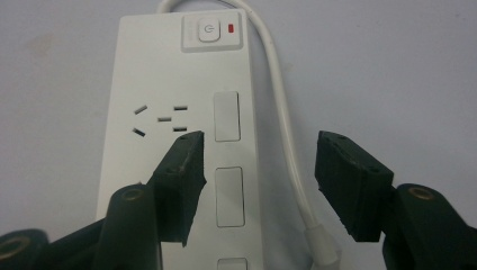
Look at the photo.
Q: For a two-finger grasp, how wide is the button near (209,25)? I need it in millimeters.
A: 13 mm.
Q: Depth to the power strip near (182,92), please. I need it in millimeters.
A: 143 mm.
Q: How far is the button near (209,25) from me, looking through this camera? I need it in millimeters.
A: 154 mm.
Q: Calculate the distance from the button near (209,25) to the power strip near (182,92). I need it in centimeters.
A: 4.8 cm.
